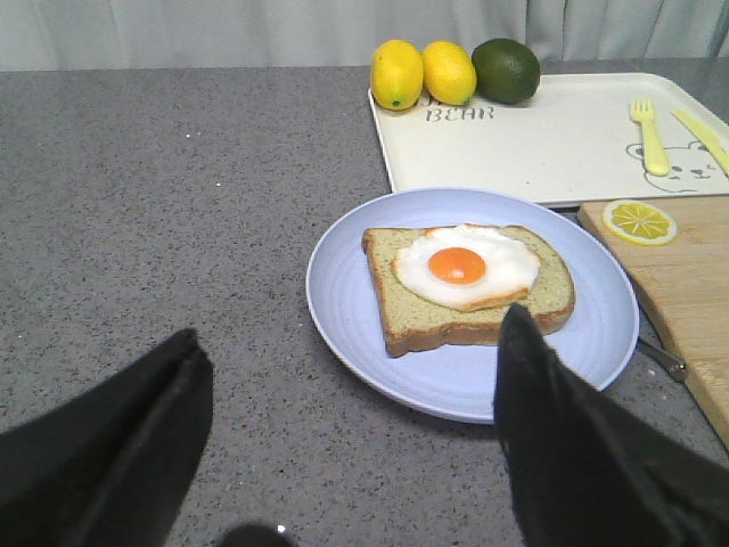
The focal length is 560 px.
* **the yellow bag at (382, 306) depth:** no yellow bag in view
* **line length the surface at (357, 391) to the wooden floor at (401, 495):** not in view
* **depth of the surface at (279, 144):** 587 mm
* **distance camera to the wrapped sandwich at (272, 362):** not visible
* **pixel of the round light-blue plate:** (343, 296)
